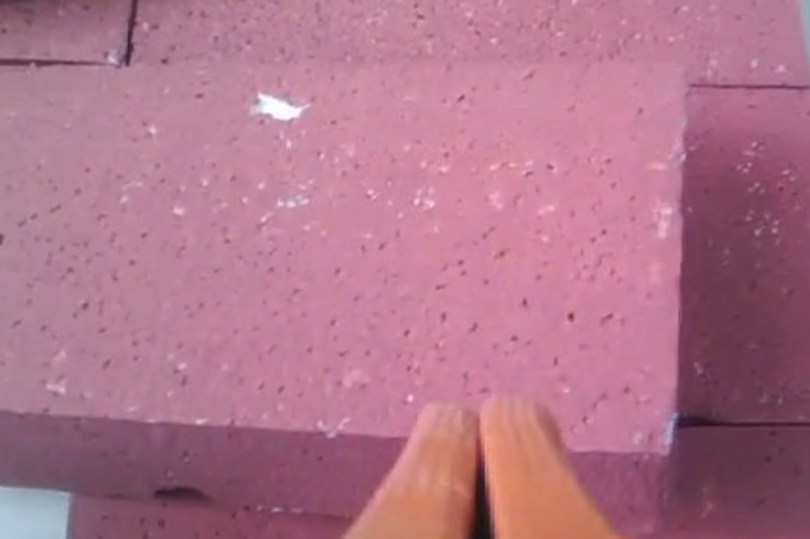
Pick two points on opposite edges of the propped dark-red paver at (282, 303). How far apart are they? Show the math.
Real size ≈ 12.2 cm
Endpoints: (277, 501), (289, 66)
Size in the image = √((289 - 277)² + (501 - 66)²) = 435 px
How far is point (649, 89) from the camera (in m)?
0.250
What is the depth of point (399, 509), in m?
0.087
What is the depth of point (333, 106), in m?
0.262
